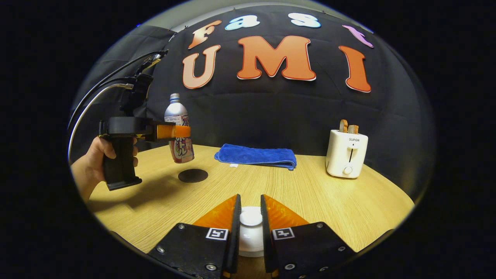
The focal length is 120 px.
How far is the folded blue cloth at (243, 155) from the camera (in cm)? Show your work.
Physical span ≈ 32.9 cm
Edges: (215, 153), (296, 160)
Span in the image = √((296 − 215)² + (160 − 153)²) = 81 px
Distance from the camera = focal length × physical span ÷ span in the image = 120 × 32.9 ÷ 81 = 48.7 cm
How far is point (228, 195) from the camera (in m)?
0.261
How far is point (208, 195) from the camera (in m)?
0.256
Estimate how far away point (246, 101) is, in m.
0.549
